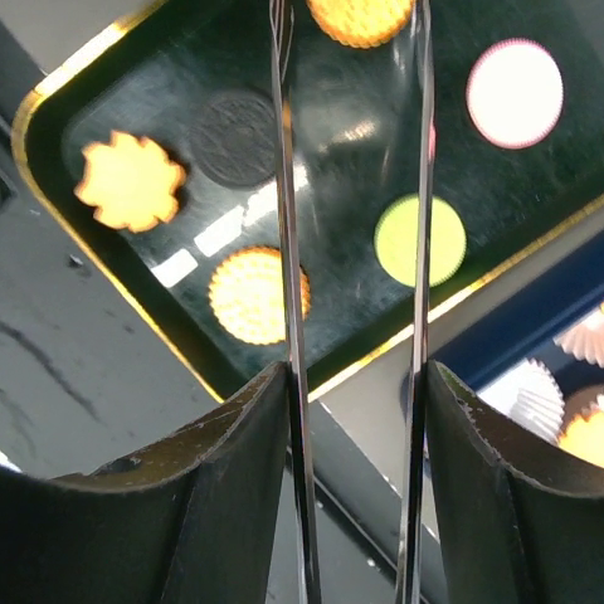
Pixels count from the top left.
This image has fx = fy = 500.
> If the image is turned a quarter turn clockwise, does the orange round dotted biscuit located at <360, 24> end up higher or lower than the pink cookie located at <516, 81>?
Higher
> Suppose the round orange cookie located at <246, 292> leans over sideways onto the pink cookie located at <516, 81>. Which side of the round orange cookie located at <246, 292> should be propped, left or right, camera's view?
Right
> If we keep only the pixel columns to the left of the orange round dotted biscuit's center, is the round orange cookie located at <246, 292>'s center kept?
Yes
